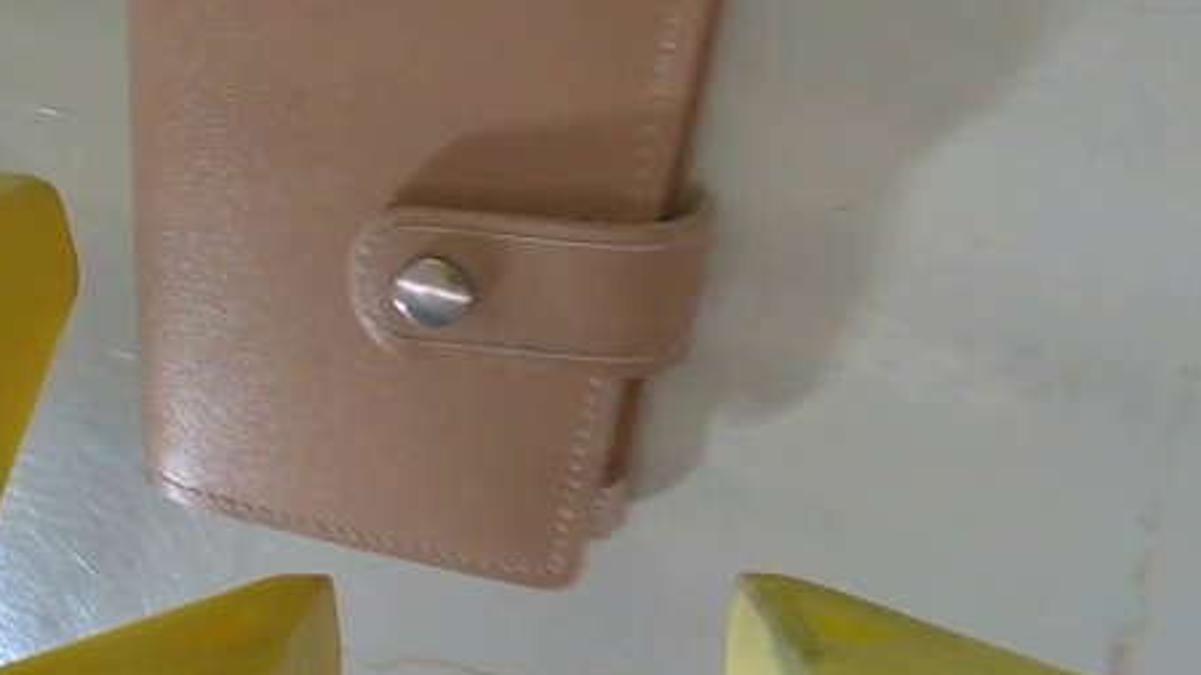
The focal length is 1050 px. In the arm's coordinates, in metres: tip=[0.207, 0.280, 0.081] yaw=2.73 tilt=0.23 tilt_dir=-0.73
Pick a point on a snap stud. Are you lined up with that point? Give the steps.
Snap stud: pixel (436, 292)
Where the gripper would land: (614, 379)
Offset right in the image ~ -0.023 m
Offset up in the image ~ 0.012 m
Image right, in the arm's axes = (cos(yaw), sin(yaw)) = (cos(2.73), sin(2.73)) = (-0.916, 0.400)
Image up, in the arm's axes = (-sin(yaw), cos(yaw)) = (-0.400, -0.916)
Move = offset right * image right + offset up * image up = -0.023 * (-0.916, 0.400) + 0.012 * (-0.400, -0.916) = (0.016, -0.020) m
Target = tip + move = (0.207, 0.280) + (0.016, -0.020) = (0.223, 0.260) m
Length of the move = sqrt(0.016**2 + (-0.020)**2) = 0.026 m
Lined up (within 0.02 m)? 0.026 >= 0.02, so no
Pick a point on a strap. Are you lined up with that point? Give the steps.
Strap: pixel (527, 281)
Where the gripper would land: (614, 379)
Offset right in the image ~ -0.011 m
Offset up in the image ~ 0.014 m
Image right, in the arm's axes = (cos(yaw), sin(yaw)) = (cos(2.73), sin(2.73)) = (-0.916, 0.400)
Image up, in the arm's axes = (-sin(yaw), cos(yaw)) = (-0.400, -0.916)
Move = offset right * image right + offset up * image up = -0.011 * (-0.916, 0.400) + 0.014 * (-0.400, -0.916) = (0.004, -0.017) m
Target = tip + move = (0.207, 0.280) + (0.004, -0.017) = (0.211, 0.263) m
Length of the move = sqrt(0.004**2 + (-0.017)**2) = 0.017 m
Lined up (within 0.02 m)? 0.017 < 0.02, so yes
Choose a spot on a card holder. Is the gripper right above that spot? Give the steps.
Card holder: pixel (407, 148)
Where the gripper would land: (614, 379)
Offset right in the image ~ -0.027 m
Offset up in the image ~ 0.030 m
Image right, in the arm's axes = (cos(yaw), sin(yaw)) = (cos(2.73), sin(2.73)) = (-0.916, 0.400)
Image up, in the arm's axes = (-sin(yaw), cos(yaw)) = (-0.400, -0.916)
Move = offset right * image right + offset up * image up = -0.027 * (-0.916, 0.400) + 0.030 * (-0.400, -0.916) = (0.013, -0.038) m
Target = tip + move = (0.207, 0.280) + (0.013, -0.038) = (0.220, 0.242) m
Length of the move = sqrt(0.013**2 + (-0.038)**2) = 0.040 m
Lined up (within 0.02 m)? 0.040 >= 0.02, so no
